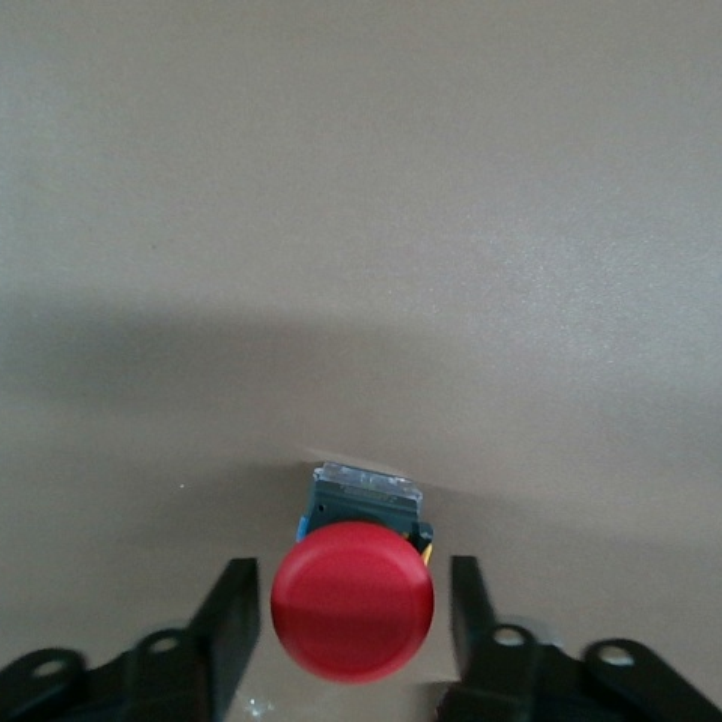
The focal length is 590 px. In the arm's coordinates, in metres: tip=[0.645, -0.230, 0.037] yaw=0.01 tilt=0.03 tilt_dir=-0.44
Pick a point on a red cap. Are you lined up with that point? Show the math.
Red cap: at (351, 602)
Going straight down, the gripper lands at: (354, 587)
Gap right in the picture ≈ 0.001 m
Gap up in the picture ≈ 0.011 m, after correcting for the viewing angle (in raw pixels, the point is below the landing spot)
Picture right, in the arm's axes = (cos(yaw), sin(yaw)) = (cos(0.01), sin(0.01)) = (1.000, 0.010)
Picture up, in the arm's axes = (-sin(yaw), cos(yaw)) = (-0.010, 1.000)
Move = gap right × picture right + gap up × picture up = 0.001 × (1.000, 0.010) + 0.011 × (-0.010, 1.000) = (0.001, 0.011) m
Target = tip + move = (0.645, -0.230) + (0.001, 0.011) = (0.646, -0.219) m
Length of the move = √(0.001² + 0.011²) = 0.011 m
Lined up (within 0.02 m)? 0.011 < 0.02, so yes
